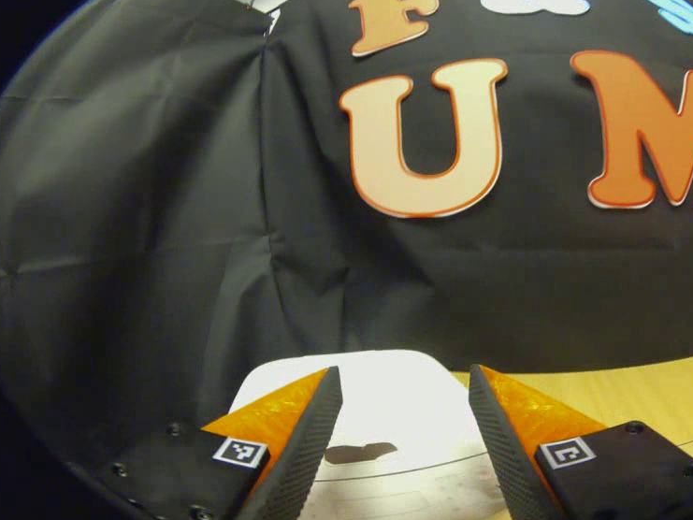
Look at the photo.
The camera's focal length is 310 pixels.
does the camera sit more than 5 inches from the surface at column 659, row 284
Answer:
Yes.
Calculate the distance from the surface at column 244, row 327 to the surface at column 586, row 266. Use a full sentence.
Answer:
The surface at column 244, row 327 and the surface at column 586, row 266 sit about 27.2 inches from each other.
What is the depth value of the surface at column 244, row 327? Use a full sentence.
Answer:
The surface at column 244, row 327 sits 25.4 inches from the camera.
